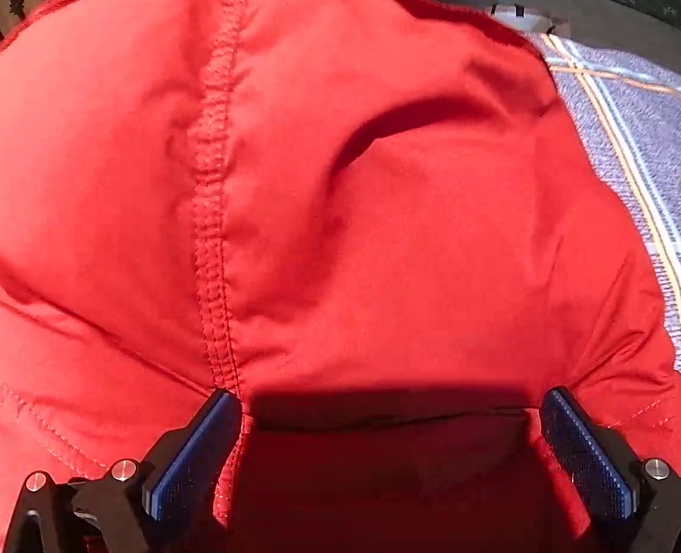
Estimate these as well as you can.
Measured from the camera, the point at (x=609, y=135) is one hundred eighty millimetres away.
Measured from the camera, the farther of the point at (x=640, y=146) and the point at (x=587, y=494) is the point at (x=640, y=146).
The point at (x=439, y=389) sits one hundred eighteen millimetres from the camera.
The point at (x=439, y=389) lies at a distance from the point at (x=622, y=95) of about two hundred sixty millimetres.
